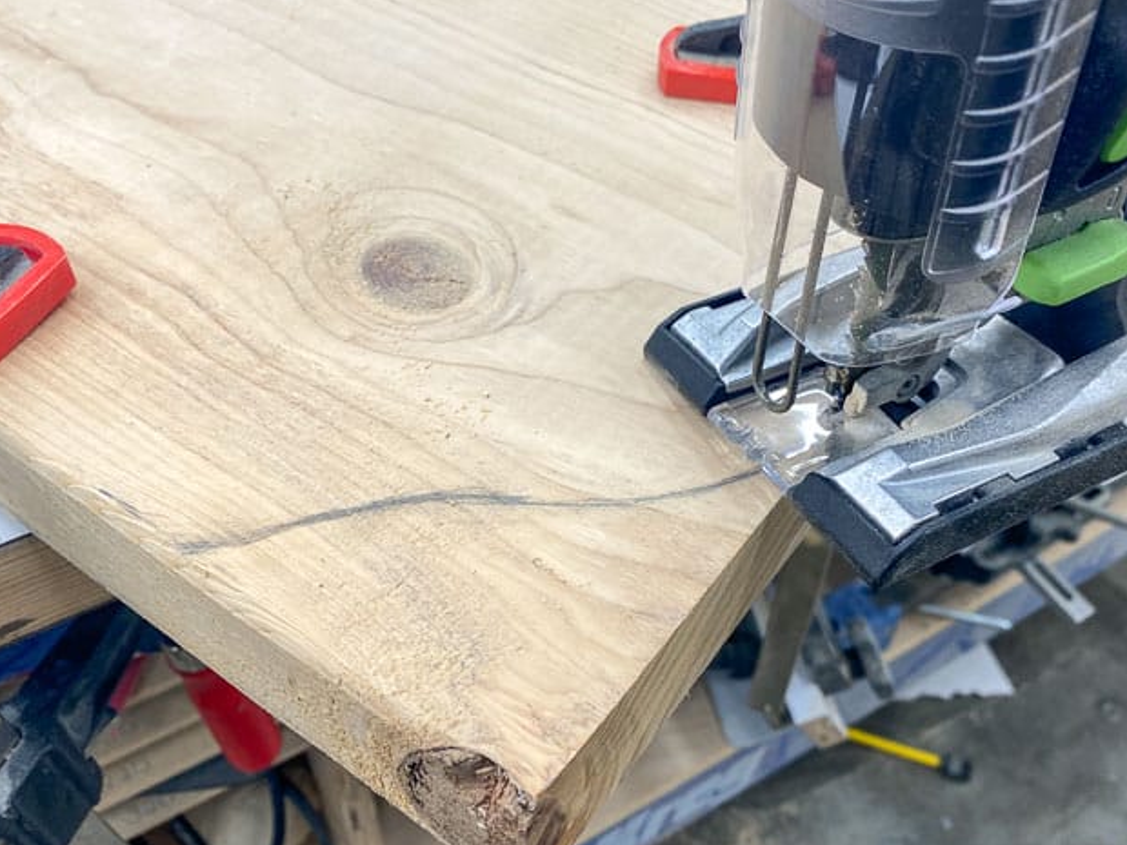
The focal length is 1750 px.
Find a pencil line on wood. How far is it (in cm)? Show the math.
Position in the image: (457, 502)
Edge pixels: (179, 546), (757, 475)
Size in pixels = √((757 - 179)² + (546 - 475)²) = 582 px
Physical size ≈ 13.2 cm
Distance from the camera = focal length · physical size / size in pixels = 1750 · 13.2 / 582 = 39.7 cm
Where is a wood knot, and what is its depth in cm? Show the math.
Position in the image: (409, 266)
Edge pixels: (306, 251), (515, 278)
Size in pixels = √((515 - 306)² + (278 - 251)²) = 211 px
Physical size ≈ 5.5 cm
Distance from the camera = focal length · physical size / size in pixels = 1750 · 5.5 / 211 = 45.6 cm
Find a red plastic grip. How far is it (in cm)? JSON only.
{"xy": [13, 298], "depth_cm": 42.5}
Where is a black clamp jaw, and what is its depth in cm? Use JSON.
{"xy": [39, 764], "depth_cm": 44.5}
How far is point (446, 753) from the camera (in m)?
0.359
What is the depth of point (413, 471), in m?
0.401
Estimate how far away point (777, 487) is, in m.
0.405
